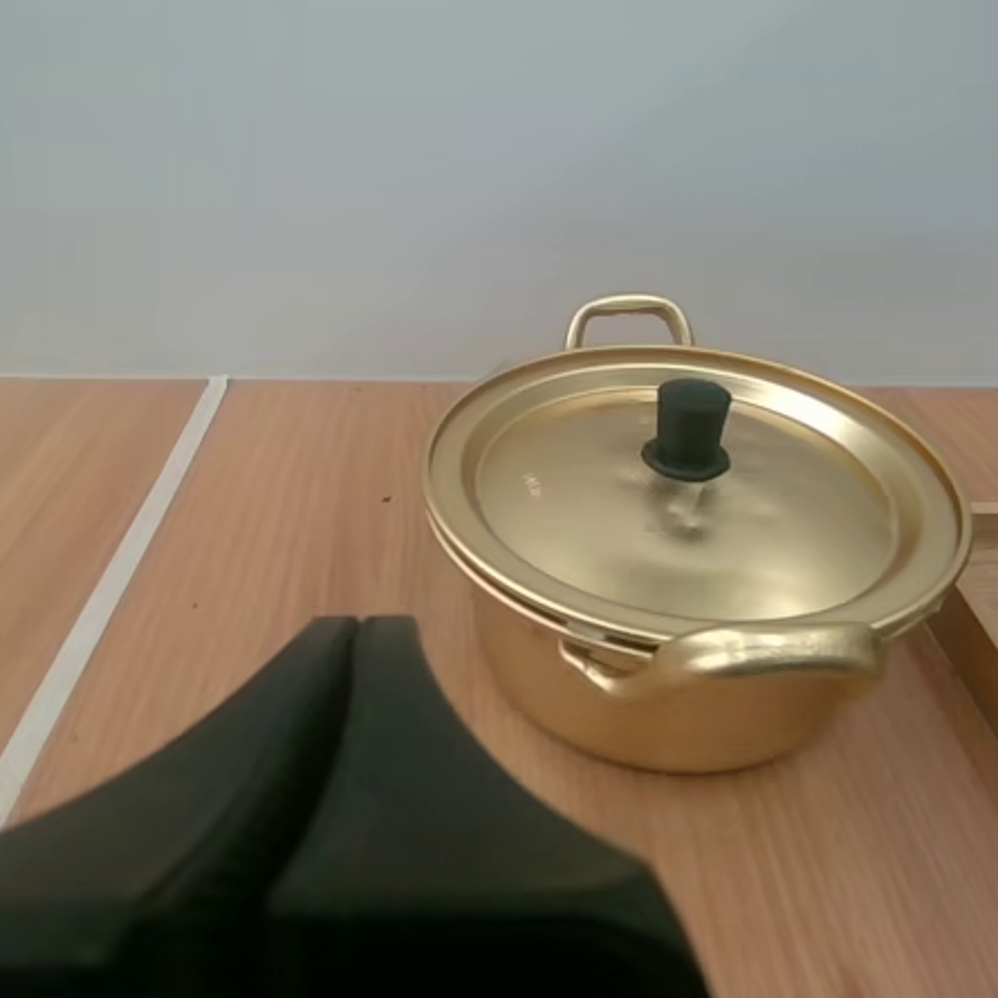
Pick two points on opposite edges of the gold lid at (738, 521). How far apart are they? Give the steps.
Physical span ≈ 16.9 cm
Opposite edges: (472, 392), (926, 613)
Span in the image = sqrt((926 - 472)^2 + (613 - 392)^2) = 505 px
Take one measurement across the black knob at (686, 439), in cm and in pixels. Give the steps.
Physical span ≈ 3.2 cm
Opposite edges: (686, 380), (686, 481)
Span in the image = 481 - 380 = 101 px
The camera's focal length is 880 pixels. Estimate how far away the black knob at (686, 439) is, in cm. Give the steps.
Distance = focal length * physical span / span in the image = 880 * 3.2 / 101 = 27.9 cm
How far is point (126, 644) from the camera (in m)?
0.320
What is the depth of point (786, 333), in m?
0.474
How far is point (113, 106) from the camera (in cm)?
42.1
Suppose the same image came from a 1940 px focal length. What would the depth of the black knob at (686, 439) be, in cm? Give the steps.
Distance = focal length * physical span / span in the image = 1940 * 3.2 / 101 = 61.5 cm
